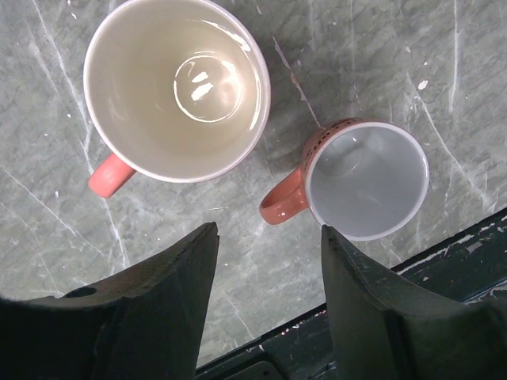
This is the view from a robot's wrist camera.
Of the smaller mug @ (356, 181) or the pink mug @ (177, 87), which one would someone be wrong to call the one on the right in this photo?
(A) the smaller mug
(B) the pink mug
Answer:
(B)
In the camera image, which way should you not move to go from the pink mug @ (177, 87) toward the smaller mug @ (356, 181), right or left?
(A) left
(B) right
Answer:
(A)
